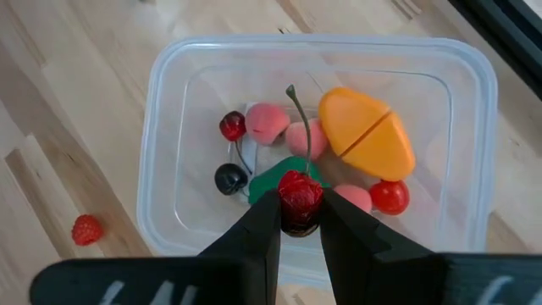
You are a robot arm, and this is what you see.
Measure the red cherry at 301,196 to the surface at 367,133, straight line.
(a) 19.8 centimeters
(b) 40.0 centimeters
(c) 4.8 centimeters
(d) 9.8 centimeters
d
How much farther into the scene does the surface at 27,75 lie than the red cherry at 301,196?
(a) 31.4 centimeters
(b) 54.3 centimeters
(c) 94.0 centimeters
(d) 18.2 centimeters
d
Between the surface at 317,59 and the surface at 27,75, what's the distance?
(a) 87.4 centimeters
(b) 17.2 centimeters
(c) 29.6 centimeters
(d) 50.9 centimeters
c
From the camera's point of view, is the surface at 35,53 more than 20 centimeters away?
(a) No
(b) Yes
b
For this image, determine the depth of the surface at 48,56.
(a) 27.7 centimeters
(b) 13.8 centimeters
a
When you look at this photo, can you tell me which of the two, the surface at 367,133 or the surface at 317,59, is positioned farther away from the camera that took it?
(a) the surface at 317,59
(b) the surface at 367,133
a
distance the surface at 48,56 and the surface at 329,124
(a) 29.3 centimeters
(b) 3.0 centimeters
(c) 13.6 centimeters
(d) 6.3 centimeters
a
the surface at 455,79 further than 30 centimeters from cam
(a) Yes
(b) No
b
